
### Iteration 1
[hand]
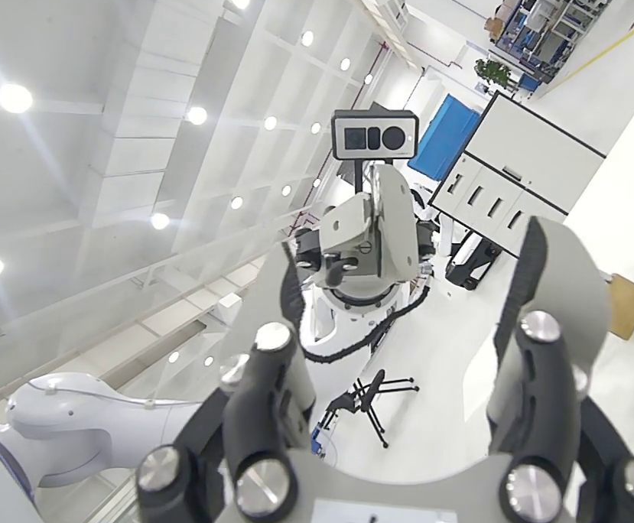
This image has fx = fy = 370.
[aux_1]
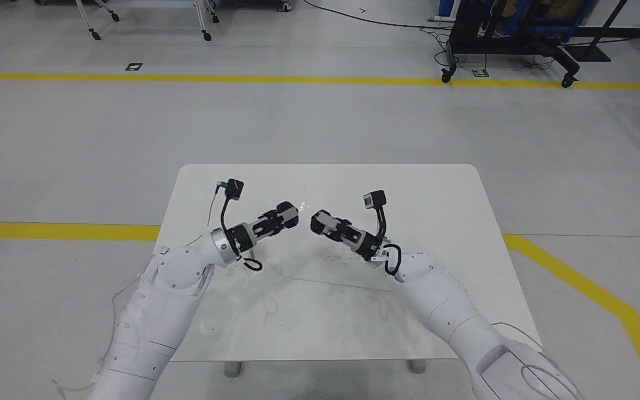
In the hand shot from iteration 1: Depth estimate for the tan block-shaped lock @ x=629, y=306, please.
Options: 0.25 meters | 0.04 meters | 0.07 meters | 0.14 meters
0.25 meters

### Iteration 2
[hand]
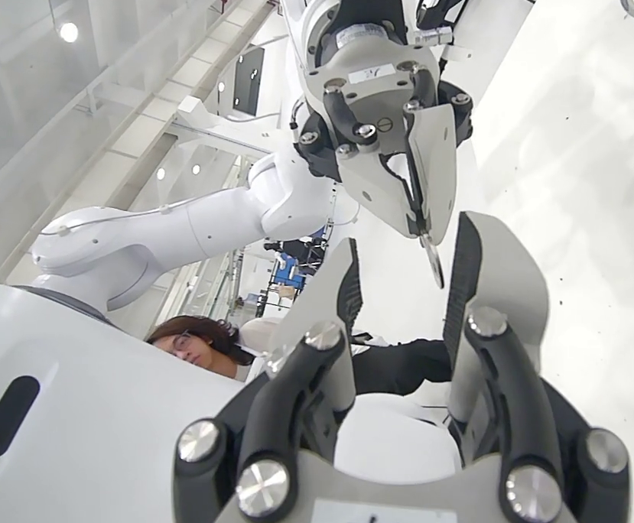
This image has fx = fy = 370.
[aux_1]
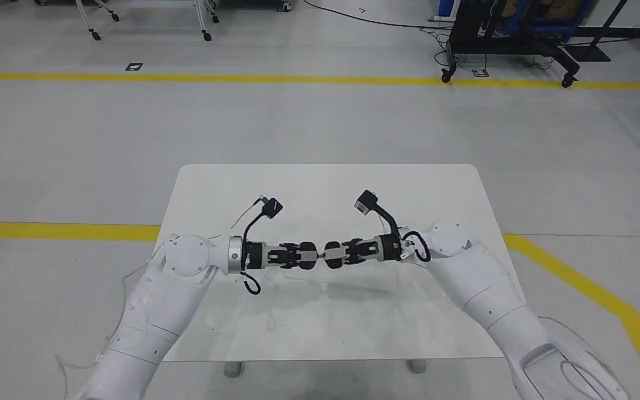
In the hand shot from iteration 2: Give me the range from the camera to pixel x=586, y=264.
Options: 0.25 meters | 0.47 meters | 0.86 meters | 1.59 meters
0.25 meters
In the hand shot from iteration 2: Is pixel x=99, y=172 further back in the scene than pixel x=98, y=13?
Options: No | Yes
Yes
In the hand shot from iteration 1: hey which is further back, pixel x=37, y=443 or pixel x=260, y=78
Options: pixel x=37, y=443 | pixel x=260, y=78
pixel x=260, y=78
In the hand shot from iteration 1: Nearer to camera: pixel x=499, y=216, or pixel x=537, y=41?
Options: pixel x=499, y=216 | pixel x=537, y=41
pixel x=499, y=216
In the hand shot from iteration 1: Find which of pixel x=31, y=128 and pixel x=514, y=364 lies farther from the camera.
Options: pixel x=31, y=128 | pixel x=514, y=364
pixel x=31, y=128
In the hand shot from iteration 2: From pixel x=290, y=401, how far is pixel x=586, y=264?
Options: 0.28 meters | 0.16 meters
0.28 meters
